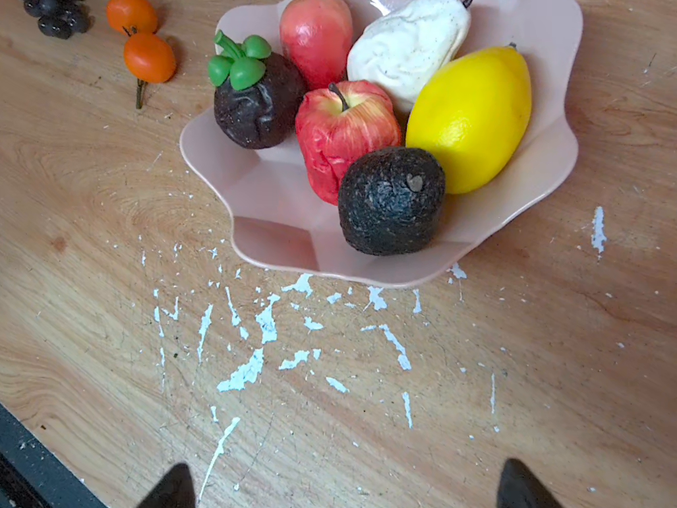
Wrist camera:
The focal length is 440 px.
Question: left or right: which way should the lemon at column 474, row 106 move to be centred horizontally in the shot?
Answer: left

Question: Considering only the image's vertical axis, to reach the pink scalloped fruit bowl at column 285, row 235, which way does the red apple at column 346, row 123 need to move?
Answer: down

Question: Toward the pink scalloped fruit bowl at column 285, row 235: must the dark avocado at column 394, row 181 shift left or right in the frame?
Answer: left

Question: Does forward motion of 27 cm put the gripper's fingertips on the near side of the point level with the dark avocado? Write 1 for yes and 0 for no.
Answer: 0

Question: relative to the lemon, is the pink scalloped fruit bowl at column 285, row 235 down or up in the photo
Answer: down

